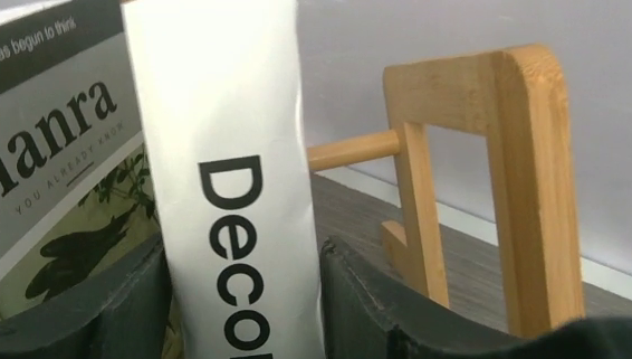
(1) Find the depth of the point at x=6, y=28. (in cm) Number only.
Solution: 12.4
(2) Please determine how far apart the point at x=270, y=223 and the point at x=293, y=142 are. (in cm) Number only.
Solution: 1.9
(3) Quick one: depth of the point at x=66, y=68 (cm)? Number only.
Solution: 14.9
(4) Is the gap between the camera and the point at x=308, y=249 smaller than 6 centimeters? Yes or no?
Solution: No
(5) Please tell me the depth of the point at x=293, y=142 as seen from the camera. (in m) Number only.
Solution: 0.110
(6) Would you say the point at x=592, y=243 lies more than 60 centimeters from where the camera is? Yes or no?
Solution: No
